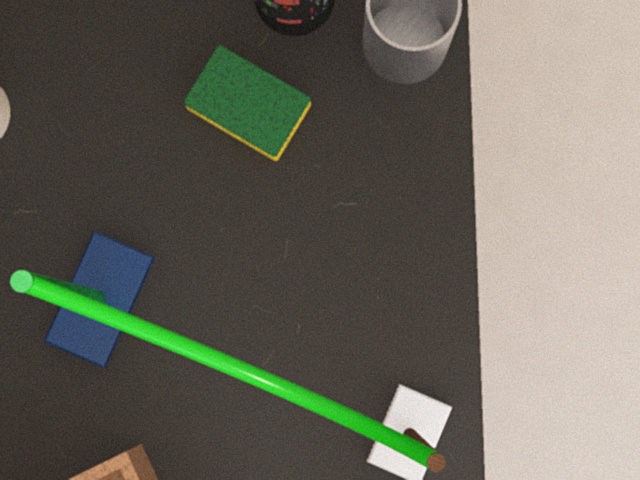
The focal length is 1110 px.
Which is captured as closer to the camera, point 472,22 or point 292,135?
point 292,135

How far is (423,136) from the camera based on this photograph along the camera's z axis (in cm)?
102.6

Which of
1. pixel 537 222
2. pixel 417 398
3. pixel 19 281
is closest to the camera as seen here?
pixel 19 281

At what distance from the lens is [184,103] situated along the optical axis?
1.006 meters

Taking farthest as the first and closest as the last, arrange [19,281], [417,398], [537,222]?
[537,222] > [417,398] > [19,281]

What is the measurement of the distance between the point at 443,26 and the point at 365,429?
1.343 feet

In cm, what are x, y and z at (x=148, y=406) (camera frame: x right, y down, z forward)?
(-15.5, 15.1, 100.4)

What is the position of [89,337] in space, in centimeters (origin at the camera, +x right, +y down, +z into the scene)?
(-20.7, 8.8, 99.6)

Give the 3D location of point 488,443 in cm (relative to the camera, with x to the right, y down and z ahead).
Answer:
(28.9, 34.9, 190.3)

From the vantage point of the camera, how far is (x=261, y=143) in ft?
3.284

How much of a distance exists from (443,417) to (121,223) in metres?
0.341

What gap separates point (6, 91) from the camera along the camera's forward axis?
1.034 meters

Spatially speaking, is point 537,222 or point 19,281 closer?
point 19,281

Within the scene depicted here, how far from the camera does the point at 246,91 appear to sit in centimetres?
100.6

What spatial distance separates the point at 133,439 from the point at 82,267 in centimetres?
16.2

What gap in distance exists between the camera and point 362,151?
1.025 metres

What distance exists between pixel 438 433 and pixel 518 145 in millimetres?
1056

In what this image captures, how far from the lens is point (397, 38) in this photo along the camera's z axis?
3.383 feet

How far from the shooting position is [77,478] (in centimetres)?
92.4

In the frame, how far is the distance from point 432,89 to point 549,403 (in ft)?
3.334

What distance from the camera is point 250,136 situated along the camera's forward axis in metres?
1.002

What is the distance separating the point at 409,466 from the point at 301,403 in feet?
0.645

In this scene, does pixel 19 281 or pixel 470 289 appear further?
pixel 470 289
